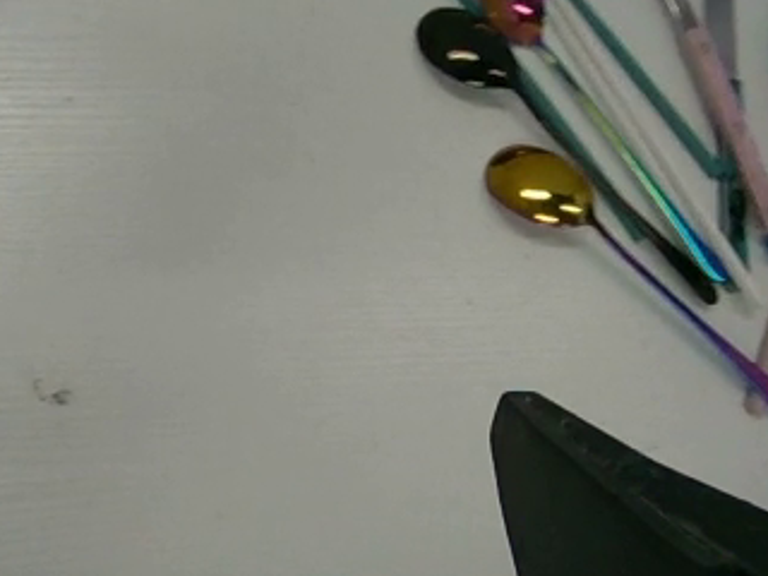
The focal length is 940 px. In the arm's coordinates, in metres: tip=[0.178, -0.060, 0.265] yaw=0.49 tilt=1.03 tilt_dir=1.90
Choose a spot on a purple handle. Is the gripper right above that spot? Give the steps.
Purple handle: at (759, 380)
Going straight down, the gripper lands at: (93, 413)
Offset right in the image ~ 0.332 m
Offset up in the image ~ 0.020 m
Image right, in the arm's axes = (cos(yaw), sin(yaw)) = (cos(0.49), sin(0.49)) = (0.882, 0.471)
Image up, in the arm's axes = (-sin(yaw), cos(yaw)) = (-0.471, 0.882)
Move = offset right * image right + offset up * image up = 0.332 * (0.882, 0.471) + 0.020 * (-0.471, 0.882) = (0.283, 0.174) m
Goal = tip + move = (0.178, -0.060) + (0.283, 0.174) = (0.461, 0.114) m
Distance to move = sqrt(0.283**2 + 0.174**2) = 0.332 m
Lined up (within 0.02 m)? 0.332 >= 0.02, so no
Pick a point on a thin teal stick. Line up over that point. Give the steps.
Thin teal stick: at (637, 70)
Going straight down, the gripper lands at: (93, 413)
Offset right in the image ~ 0.271 m
Offset up in the image ~ 0.179 m
Image right, in the arm's axes = (cos(yaw), sin(yaw)) = (cos(0.49), sin(0.49)) = (0.882, 0.471)
Image up, in the arm's axes = (-sin(yaw), cos(yaw)) = (-0.471, 0.882)
Move = offset right * image right + offset up * image up = 0.271 * (0.882, 0.471) + 0.179 * (-0.471, 0.882) = (0.155, 0.286) m
Goal = tip + move = (0.178, -0.060) + (0.155, 0.286) = (0.333, 0.226) m
Distance to move = sqrt(0.155**2 + 0.286**2) = 0.325 m
Already lined up (within 0.02 m)? 0.325 >= 0.02, so no
